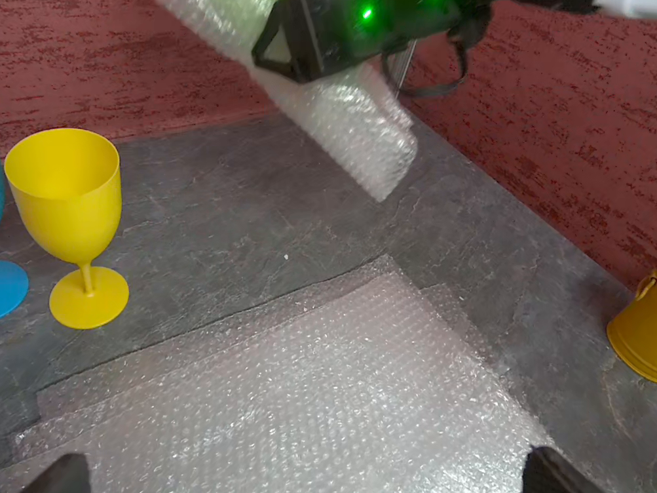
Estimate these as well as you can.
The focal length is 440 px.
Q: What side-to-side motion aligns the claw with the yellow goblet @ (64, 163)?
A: 8.4 in left.
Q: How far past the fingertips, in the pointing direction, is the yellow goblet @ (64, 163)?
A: 12.2 in.
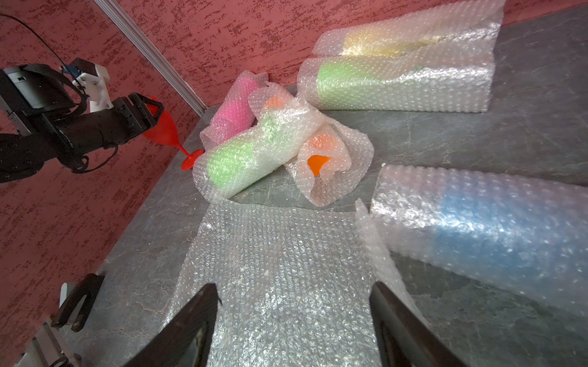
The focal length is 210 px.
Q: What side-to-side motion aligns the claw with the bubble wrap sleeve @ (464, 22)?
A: 9.8 in right.
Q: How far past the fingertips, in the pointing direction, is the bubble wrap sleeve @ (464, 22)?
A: 11.8 in.
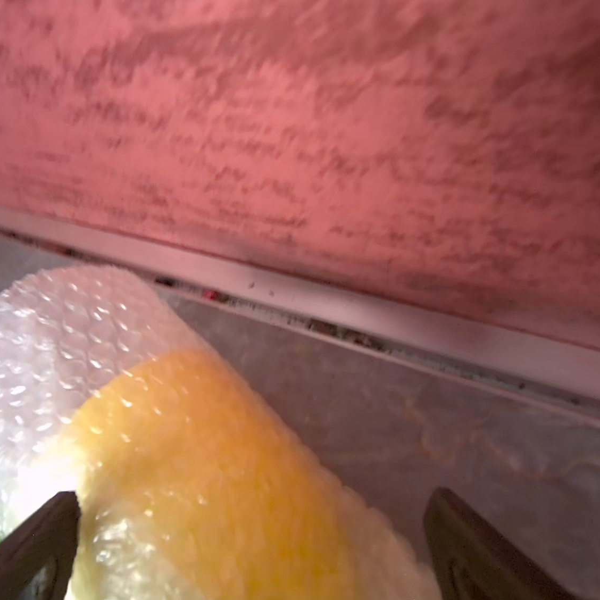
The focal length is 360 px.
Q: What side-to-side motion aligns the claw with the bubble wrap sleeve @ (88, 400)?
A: 1.9 in left.
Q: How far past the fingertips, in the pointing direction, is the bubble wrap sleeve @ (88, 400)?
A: 0.9 in.
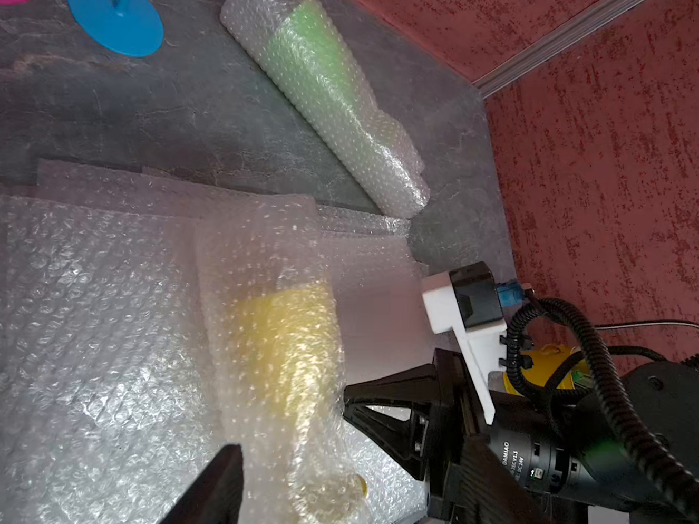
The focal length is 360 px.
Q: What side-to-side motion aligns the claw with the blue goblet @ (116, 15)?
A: 8.6 in left.
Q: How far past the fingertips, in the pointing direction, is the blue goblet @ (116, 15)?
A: 12.7 in.
